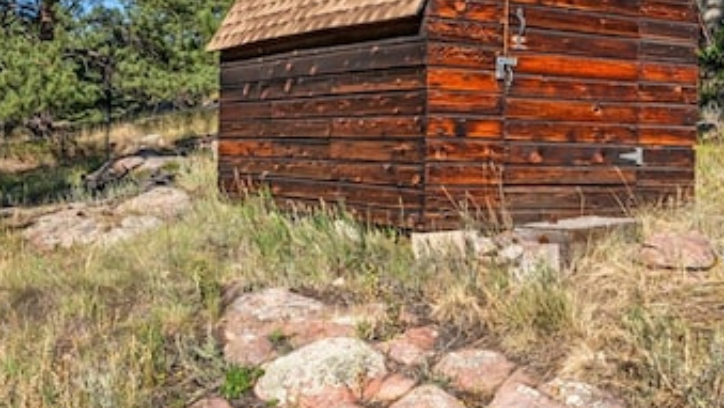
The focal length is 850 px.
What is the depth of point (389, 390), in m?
4.973
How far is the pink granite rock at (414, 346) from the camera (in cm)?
554.7
